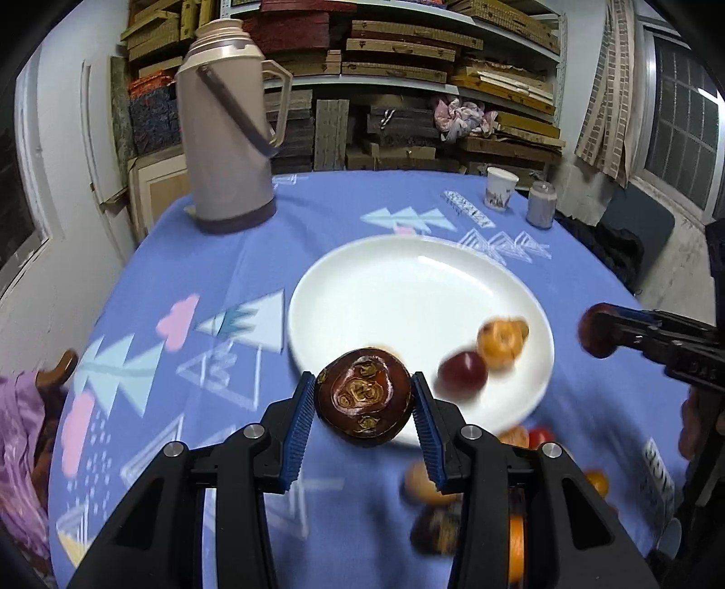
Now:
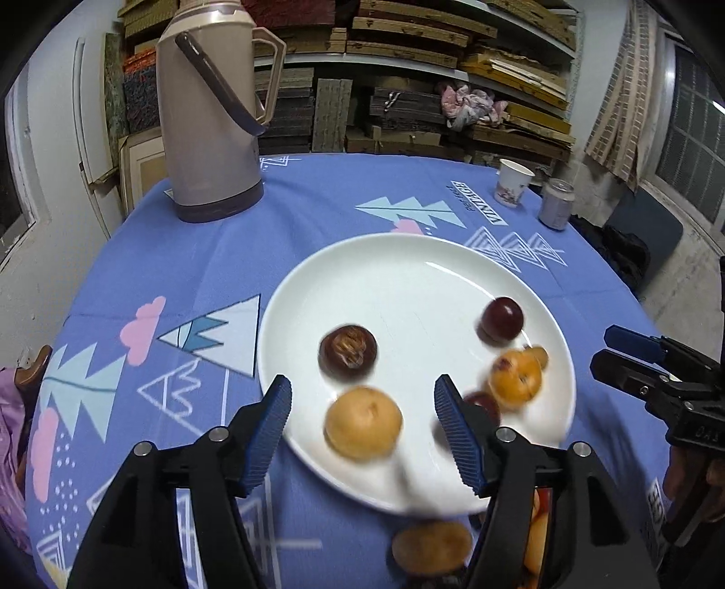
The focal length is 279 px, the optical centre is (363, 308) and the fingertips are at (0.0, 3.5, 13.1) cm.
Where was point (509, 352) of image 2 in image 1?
[492, 322]
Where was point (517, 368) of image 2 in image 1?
[498, 332]
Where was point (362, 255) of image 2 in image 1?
[368, 254]
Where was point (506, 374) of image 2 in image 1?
[489, 338]
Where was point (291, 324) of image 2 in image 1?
[311, 309]
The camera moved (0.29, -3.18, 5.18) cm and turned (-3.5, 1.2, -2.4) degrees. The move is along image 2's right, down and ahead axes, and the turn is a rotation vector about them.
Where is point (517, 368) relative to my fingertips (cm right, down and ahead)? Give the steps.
In image 1: (498, 332)
Lens distortion: too large to triangulate
Depth ≈ 17.4 cm
Right of the camera ≈ 10.9 cm
Down from the camera ≈ 4.3 cm
From the fingertips = (right, down, depth) − fingertips = (10.9, 4.3, 17.4) − (0.0, 3.5, 13.1) = (10.9, 0.8, 4.3) cm
Between the fingers? no
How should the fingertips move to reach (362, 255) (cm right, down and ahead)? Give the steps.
In image 1: (368, 254)
Lens distortion: small
Corrected for the turn = (368, 254) rotated by (3.5, -1.2, 2.4) degrees = (365, 236)
Shift in y = 236 − 255 = -19 px
Pixels from centre = 236 − 308 = -72 px
Depth = (focal length × move down − pixels from centre × move ahead) / shift = (279 × (-3.18) − (-72) × 5.18) / (-19) = (-887.22 − (-372.96)) / (-19) = -514.26 / (-19) = 27.1 cm
Right of the camera = (x − centre x) × depth / focal length = (362 − 363) × 27.1 / 279 = -0.1 cm
Down from the camera = (y − centre y) × depth / focal length = (255 − 308) × 27.1 / 279 = -5.1 cm
From the fingertips = (right, down, depth) − fingertips = (-0.1, -5.1, 27.1) − (0.0, 3.5, 13.1) = (-0.1, -8.6, 14.0) cm
Between the fingers? no
